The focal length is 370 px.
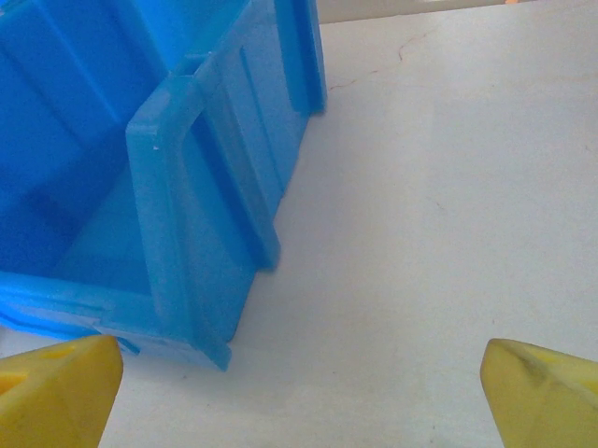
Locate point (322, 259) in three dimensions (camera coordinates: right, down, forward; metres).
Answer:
(0.013, 0.019, 0.194)

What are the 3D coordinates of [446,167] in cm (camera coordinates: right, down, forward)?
(8.9, -3.4, 22.0)

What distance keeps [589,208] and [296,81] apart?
0.18 metres

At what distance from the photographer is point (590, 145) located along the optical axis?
0.690 feet

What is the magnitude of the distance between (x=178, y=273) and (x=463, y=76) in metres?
0.26

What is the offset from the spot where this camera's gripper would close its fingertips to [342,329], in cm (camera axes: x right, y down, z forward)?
(1.9, 1.5, 7.5)

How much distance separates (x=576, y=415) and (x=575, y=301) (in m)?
0.12

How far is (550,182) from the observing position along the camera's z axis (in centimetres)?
19.9

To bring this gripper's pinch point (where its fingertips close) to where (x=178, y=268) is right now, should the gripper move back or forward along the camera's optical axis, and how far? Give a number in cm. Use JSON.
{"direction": "forward", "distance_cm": 1.7}

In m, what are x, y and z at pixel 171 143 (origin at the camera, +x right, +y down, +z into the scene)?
(-0.034, -0.022, 0.100)

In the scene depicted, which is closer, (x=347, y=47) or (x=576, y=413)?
(x=576, y=413)

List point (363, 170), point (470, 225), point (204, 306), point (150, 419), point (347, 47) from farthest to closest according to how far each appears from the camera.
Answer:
1. point (347, 47)
2. point (363, 170)
3. point (470, 225)
4. point (150, 419)
5. point (204, 306)

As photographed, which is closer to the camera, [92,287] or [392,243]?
[92,287]

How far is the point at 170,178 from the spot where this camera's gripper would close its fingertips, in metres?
0.06

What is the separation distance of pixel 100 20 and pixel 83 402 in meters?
0.26

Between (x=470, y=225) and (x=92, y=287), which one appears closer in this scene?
(x=92, y=287)

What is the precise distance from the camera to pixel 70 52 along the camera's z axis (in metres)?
0.22

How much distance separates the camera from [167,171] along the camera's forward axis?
0.10m

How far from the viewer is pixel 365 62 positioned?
1.021 ft

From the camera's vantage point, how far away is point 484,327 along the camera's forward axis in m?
0.16

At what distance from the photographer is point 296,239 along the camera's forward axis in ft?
0.68

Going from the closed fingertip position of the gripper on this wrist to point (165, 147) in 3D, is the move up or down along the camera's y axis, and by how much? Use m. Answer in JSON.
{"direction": "up", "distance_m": 0.054}

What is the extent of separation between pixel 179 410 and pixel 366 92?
0.24 m

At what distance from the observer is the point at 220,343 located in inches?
5.40

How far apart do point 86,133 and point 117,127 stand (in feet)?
0.09

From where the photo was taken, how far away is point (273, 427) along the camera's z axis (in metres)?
0.15

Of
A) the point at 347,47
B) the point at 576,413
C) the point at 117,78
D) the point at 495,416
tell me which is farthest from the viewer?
the point at 347,47
